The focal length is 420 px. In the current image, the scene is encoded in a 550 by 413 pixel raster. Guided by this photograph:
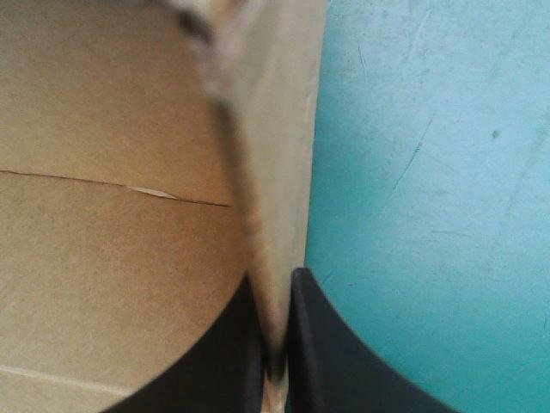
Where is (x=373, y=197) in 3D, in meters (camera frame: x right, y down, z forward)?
(0.053, 0.006, 0.225)

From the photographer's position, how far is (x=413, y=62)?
0.21 meters

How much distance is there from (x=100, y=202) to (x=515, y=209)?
213 millimetres

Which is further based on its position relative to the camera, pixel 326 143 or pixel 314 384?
pixel 326 143

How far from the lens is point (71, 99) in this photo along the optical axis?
212mm

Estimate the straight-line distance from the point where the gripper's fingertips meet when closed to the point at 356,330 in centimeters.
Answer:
13.5

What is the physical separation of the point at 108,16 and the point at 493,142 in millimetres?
197

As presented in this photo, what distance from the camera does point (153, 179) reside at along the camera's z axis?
220mm

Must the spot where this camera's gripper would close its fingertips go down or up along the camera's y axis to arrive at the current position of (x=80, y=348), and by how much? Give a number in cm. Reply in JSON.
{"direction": "down", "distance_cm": 4.4}

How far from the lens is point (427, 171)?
0.22 metres

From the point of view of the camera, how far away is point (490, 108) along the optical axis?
20.9cm

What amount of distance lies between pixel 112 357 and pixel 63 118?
11.8cm

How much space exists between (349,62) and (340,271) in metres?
0.11

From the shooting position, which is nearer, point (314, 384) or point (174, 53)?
point (314, 384)

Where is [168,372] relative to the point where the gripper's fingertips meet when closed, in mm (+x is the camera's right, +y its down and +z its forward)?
(-19, -2, -52)

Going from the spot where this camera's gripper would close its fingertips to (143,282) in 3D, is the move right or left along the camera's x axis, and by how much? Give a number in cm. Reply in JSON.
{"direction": "left", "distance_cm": 6.6}

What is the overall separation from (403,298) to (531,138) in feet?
0.34

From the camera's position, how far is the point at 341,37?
0.21 metres

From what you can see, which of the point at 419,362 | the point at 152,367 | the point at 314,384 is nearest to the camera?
the point at 314,384

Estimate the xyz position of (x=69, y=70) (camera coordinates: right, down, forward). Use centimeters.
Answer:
(-10.0, -5.7, 20.9)

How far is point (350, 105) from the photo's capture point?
0.22m

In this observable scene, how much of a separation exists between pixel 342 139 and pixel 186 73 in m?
0.09

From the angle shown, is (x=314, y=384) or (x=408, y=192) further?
(x=408, y=192)

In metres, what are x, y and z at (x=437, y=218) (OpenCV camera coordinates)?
(0.085, 0.017, 0.222)

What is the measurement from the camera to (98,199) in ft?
0.74

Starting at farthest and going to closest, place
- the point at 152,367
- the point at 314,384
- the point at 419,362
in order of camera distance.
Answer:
1. the point at 419,362
2. the point at 152,367
3. the point at 314,384

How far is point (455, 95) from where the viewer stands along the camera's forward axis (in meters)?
0.21
